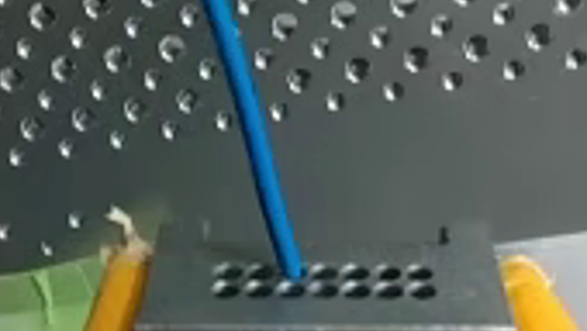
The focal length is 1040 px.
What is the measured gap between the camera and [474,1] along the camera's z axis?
31.7 cm

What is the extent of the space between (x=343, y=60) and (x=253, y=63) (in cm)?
3.0

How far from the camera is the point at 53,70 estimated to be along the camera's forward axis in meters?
0.351

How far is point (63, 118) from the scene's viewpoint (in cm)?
36.0

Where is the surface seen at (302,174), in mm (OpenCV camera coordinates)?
(3, 3, 357)

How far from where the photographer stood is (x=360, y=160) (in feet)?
1.152

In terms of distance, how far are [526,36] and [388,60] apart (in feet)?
0.144

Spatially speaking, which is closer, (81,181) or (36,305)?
(81,181)

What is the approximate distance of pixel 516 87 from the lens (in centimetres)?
32.9

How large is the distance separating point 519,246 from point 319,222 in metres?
0.070

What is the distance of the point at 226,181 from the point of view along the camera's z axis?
0.364 m

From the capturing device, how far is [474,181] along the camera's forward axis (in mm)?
349

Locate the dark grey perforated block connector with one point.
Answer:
(326,301)

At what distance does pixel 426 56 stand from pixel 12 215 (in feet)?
0.538

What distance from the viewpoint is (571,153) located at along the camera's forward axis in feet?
1.111

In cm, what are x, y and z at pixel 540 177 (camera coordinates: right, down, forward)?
(8.2, 0.4, 34.5)
